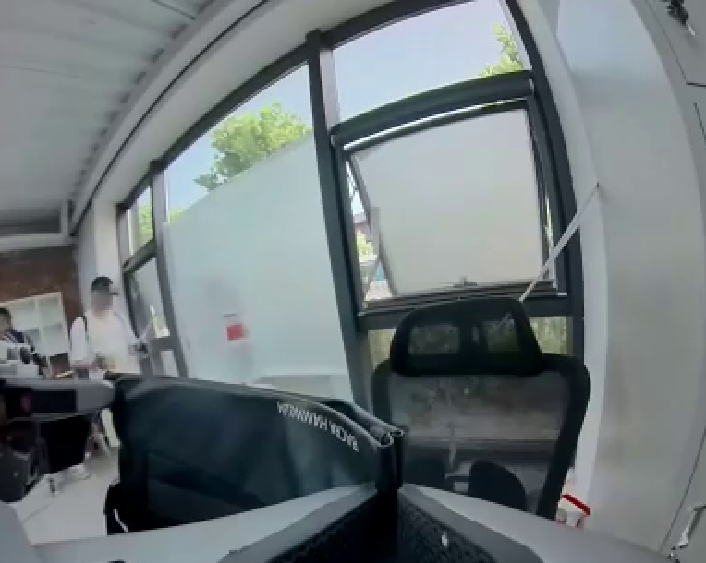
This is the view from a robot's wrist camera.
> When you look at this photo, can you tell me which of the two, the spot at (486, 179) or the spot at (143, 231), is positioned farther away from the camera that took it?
spot at (143, 231)
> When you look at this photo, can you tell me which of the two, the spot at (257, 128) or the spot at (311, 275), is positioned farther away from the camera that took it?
spot at (257, 128)
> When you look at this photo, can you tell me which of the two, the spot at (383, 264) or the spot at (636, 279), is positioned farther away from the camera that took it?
spot at (383, 264)
